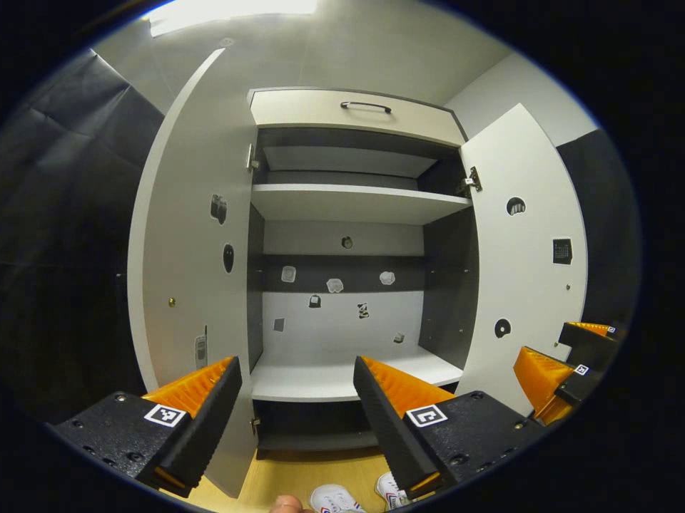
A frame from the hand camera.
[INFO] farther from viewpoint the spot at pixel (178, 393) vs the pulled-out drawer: No pulled-out drawer in this image
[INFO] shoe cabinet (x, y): (341, 235)
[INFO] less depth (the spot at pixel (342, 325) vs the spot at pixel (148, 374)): The spot at pixel (148, 374)
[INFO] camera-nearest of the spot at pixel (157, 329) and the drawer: The spot at pixel (157, 329)
